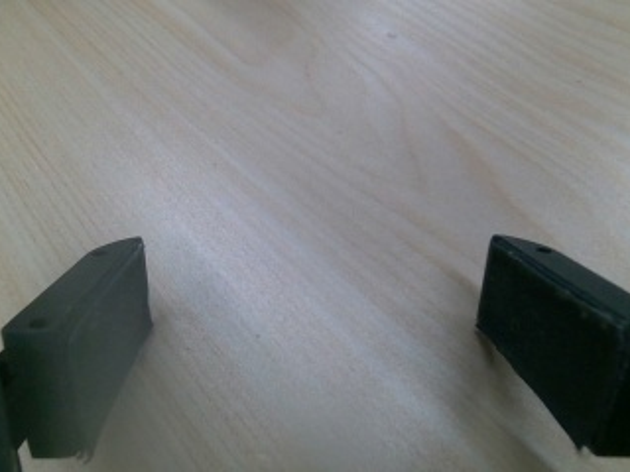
Operator: Is the surface at (x=595, y=28) nearer than 25 centimetres to the camera or not?
Robot: Yep.
Operator: Which is closer: the surface at (x=260, y=433), the surface at (x=38, y=197)?
Robot: The surface at (x=260, y=433).
Operator: how far between the surface at (x=595, y=28) and the surface at (x=522, y=75)
Say it as you would aloud.
Robot: Four centimetres.
Operator: Which is nearer to the camera, would you say: the surface at (x=40, y=140) or the surface at (x=422, y=445)?
Robot: The surface at (x=422, y=445).
Operator: Tell me the distance from the viewpoint to the surface at (x=522, y=75). Say it as you would aloud.
Robot: Fifteen centimetres.
